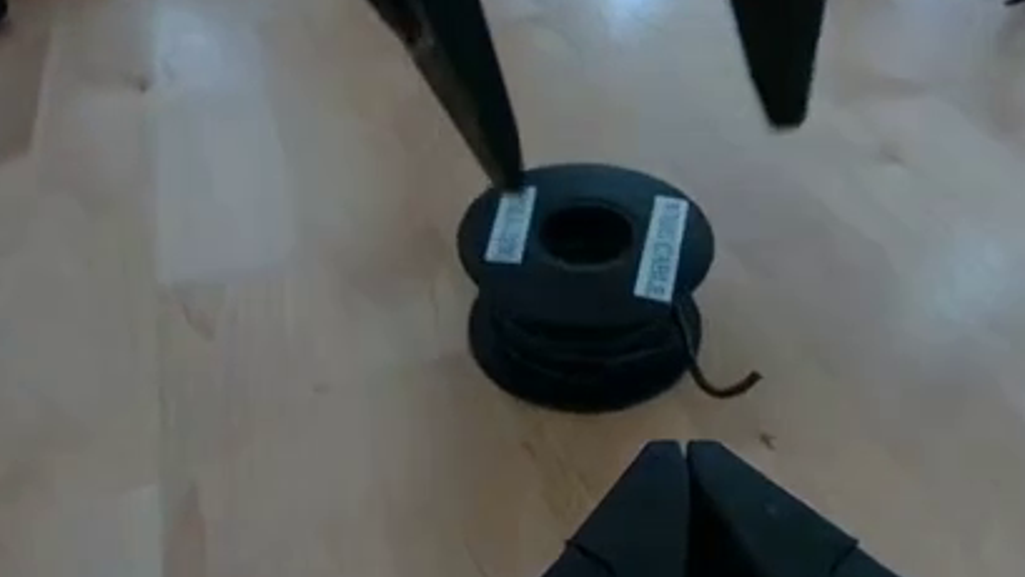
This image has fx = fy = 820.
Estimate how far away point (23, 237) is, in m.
0.261
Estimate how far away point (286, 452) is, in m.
0.204
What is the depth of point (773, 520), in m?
0.079
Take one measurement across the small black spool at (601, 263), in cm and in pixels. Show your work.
Physical span ≈ 7.0 cm
Opposite edges: (589, 166), (619, 407)
Span in the image = sqrt((619 - 589)^2 + (407 - 166)^2) = 243 px
